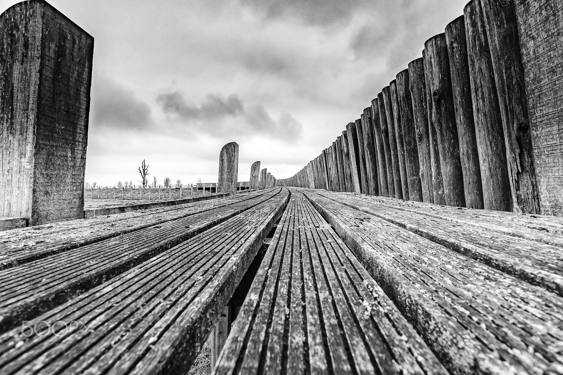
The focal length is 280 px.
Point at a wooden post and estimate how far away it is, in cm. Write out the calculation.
Pixel: (464, 112)
Opposite edges: (455, 19), (474, 207)
Span in pixels = sqrt((474 - 455)^2 + (207 - 19)^2) = 189 px
Real span ≈ 120.0 cm
Depth = focal length * real span / span in pixels = 280 * 120.0 / 189 = 177.8 cm
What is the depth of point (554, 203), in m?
1.288
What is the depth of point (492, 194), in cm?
157.9
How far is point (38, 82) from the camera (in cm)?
140.7
